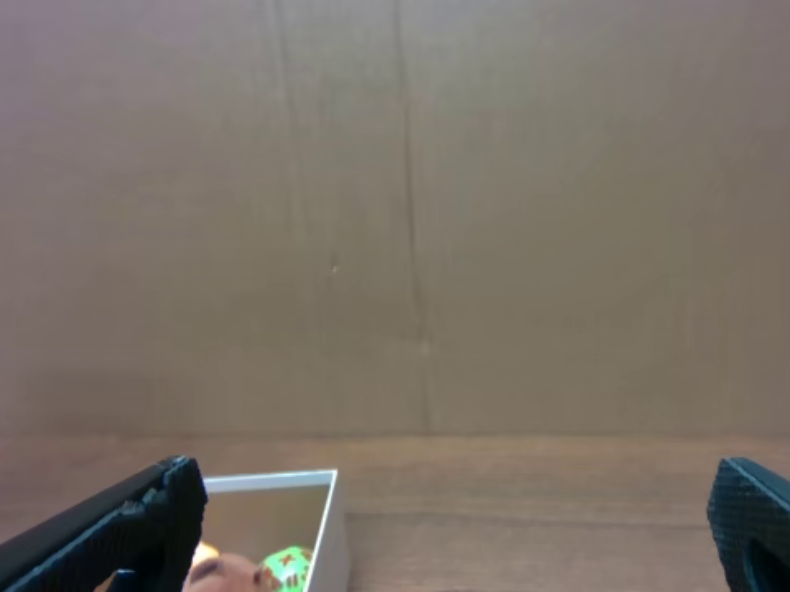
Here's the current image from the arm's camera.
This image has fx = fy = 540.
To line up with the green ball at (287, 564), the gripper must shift left.
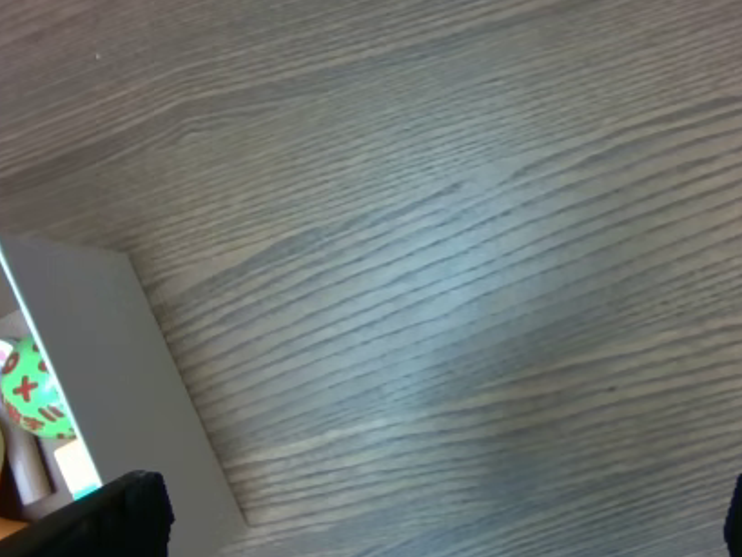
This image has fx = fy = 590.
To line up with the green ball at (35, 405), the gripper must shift left.
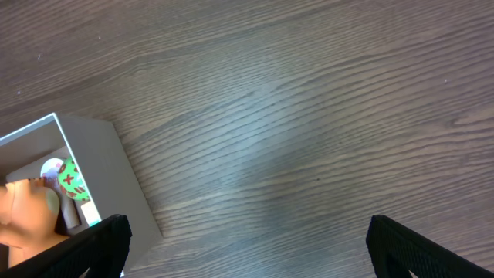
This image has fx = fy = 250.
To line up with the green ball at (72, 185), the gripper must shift left.
